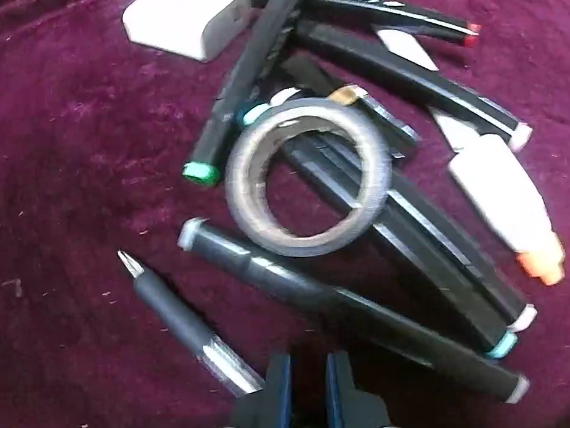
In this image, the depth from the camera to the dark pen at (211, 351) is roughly 0.132 metres.
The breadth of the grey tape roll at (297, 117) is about 0.061 metres.
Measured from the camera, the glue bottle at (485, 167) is 0.139 metres away.
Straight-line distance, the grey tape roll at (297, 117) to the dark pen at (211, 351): 0.093 metres.
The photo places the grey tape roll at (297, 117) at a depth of 0.138 metres.
